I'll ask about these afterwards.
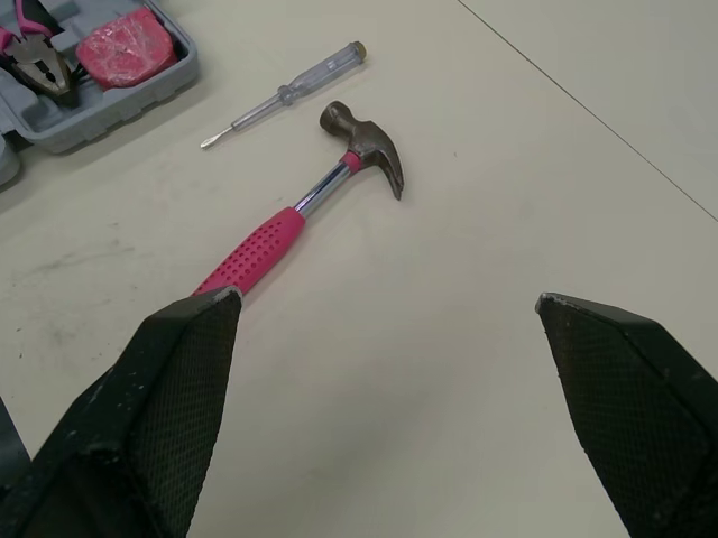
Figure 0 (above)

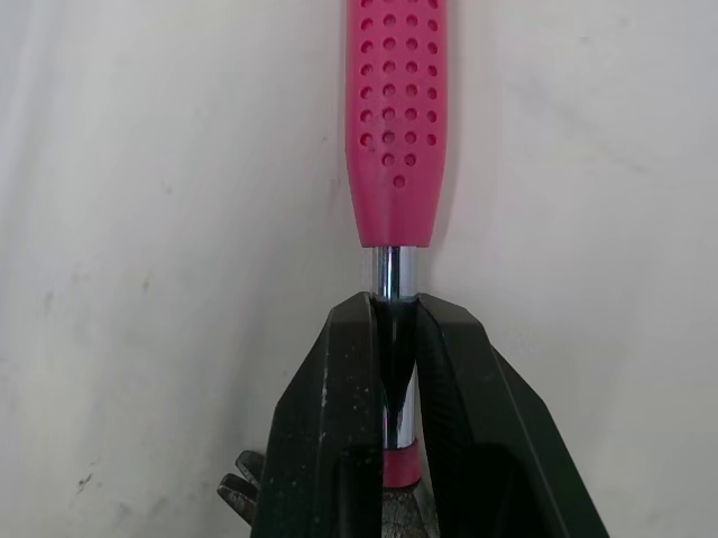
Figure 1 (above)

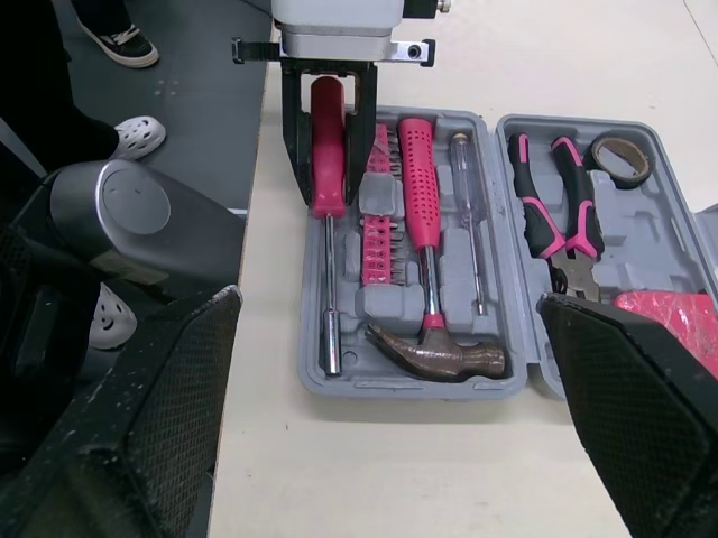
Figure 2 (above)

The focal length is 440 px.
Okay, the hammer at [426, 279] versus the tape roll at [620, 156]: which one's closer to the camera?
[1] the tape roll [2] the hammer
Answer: 2
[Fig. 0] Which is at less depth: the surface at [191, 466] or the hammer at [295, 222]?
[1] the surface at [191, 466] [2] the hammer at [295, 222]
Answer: 1
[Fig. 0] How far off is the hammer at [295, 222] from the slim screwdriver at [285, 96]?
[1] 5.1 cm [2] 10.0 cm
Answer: 2
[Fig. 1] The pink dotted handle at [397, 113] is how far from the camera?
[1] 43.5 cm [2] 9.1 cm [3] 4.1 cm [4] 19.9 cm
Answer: 2
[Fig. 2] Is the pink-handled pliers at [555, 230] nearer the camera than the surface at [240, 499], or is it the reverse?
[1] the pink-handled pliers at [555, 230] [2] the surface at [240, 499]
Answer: 2
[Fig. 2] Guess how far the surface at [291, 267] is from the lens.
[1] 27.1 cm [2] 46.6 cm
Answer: 1
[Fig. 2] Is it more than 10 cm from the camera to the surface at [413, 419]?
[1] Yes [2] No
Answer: 1
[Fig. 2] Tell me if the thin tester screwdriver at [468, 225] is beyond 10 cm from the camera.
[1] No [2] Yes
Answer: 2
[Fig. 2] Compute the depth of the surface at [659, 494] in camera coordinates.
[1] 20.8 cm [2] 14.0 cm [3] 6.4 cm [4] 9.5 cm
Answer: 3
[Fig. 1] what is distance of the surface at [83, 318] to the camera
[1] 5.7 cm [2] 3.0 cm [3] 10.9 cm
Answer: 3
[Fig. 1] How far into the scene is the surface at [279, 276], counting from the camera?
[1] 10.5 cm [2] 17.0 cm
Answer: 1
